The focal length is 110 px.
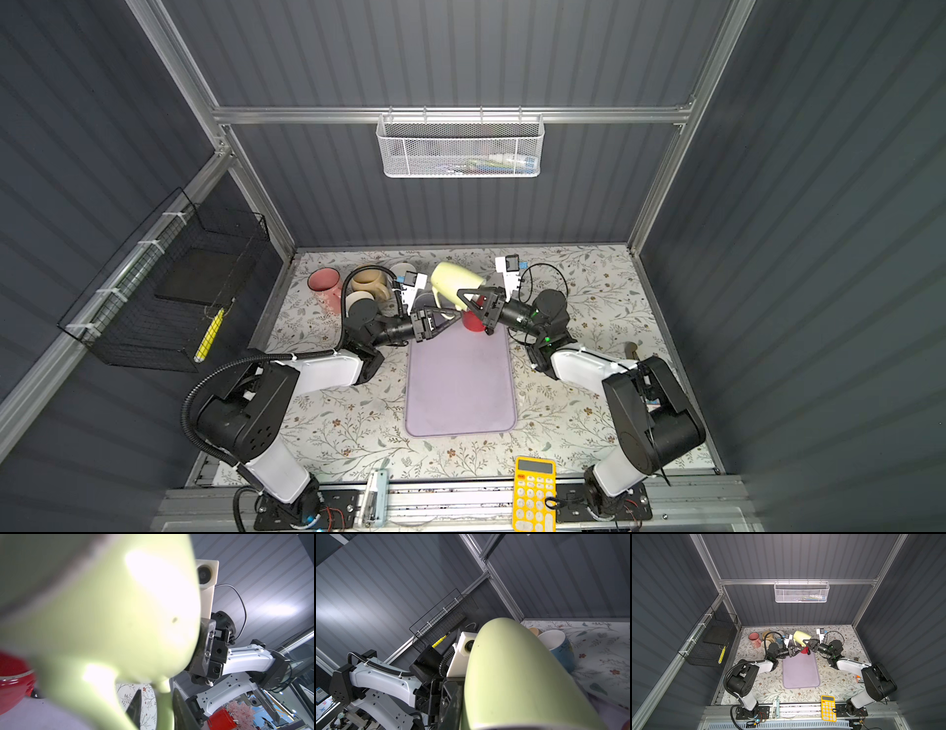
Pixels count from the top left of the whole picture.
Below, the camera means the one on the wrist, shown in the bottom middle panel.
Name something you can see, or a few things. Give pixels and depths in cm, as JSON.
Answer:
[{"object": "blue ceramic mug", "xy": [560, 651], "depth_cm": 28.3}]

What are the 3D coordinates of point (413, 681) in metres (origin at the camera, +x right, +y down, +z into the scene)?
(-0.137, 0.124, 0.281)

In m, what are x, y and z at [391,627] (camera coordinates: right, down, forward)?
(-0.443, -0.013, 0.646)

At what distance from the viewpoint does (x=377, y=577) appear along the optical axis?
23.89 inches

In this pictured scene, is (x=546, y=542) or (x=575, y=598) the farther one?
(x=575, y=598)

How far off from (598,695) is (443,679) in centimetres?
34.1

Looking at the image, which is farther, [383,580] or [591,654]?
[383,580]

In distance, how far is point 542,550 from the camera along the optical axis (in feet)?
1.328

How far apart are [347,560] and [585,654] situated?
3.557 ft

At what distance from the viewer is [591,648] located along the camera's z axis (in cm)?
32.4

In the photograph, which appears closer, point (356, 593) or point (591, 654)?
point (591, 654)

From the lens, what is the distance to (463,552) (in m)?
0.683

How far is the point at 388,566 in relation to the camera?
0.613 metres

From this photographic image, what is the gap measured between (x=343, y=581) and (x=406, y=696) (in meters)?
0.707

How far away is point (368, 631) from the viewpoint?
2.048ft

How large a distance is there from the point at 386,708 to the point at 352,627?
0.517m

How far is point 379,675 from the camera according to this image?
284 mm

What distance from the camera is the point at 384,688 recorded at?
0.936ft
